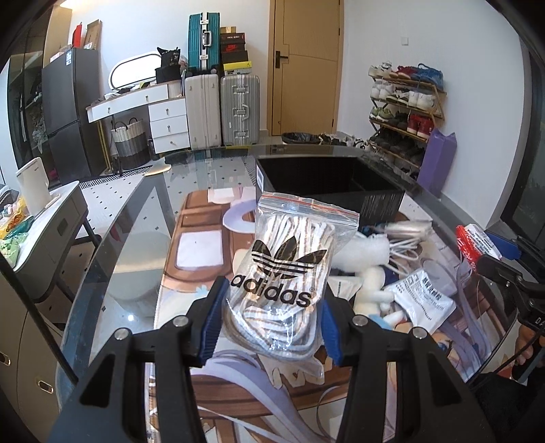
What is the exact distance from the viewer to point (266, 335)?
0.09 m

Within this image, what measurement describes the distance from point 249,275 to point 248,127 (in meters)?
1.87

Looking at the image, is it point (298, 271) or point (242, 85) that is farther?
point (242, 85)

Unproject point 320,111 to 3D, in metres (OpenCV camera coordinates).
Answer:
(0.620, -1.447, 2.297)

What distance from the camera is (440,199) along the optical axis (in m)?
1.25

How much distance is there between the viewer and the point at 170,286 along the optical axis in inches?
7.65

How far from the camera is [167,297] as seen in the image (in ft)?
0.60

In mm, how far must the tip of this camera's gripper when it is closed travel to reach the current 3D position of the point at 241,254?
112

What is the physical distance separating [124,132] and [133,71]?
0.72 meters

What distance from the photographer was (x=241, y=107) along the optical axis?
1.60m

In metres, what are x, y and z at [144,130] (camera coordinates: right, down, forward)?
(-1.233, -0.941, 1.613)

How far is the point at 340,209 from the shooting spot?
151mm

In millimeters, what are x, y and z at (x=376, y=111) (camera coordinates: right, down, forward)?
(923, -1008, 1469)

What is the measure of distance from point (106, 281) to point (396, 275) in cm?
35.3

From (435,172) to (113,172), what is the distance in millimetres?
2731

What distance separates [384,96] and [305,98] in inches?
43.90

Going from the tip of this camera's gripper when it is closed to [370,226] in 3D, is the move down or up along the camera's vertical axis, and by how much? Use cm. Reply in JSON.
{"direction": "up", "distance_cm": 3.5}

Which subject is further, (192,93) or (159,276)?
(192,93)

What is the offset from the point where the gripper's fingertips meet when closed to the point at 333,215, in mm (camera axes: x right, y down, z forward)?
(45, -43, 15)

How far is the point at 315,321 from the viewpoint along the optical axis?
9.6 cm

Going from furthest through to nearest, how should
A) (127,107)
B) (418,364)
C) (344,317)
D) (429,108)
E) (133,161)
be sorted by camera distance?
(133,161) → (127,107) → (429,108) → (344,317) → (418,364)

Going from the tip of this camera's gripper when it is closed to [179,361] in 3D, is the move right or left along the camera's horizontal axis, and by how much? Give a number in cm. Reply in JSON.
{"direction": "left", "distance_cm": 3.0}

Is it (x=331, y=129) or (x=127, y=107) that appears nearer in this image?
(x=127, y=107)

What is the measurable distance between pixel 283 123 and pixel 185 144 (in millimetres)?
1199

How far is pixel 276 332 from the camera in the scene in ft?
0.30

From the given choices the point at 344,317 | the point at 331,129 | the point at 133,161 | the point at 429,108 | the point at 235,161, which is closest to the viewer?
the point at 344,317

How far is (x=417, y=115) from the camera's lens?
1.11m
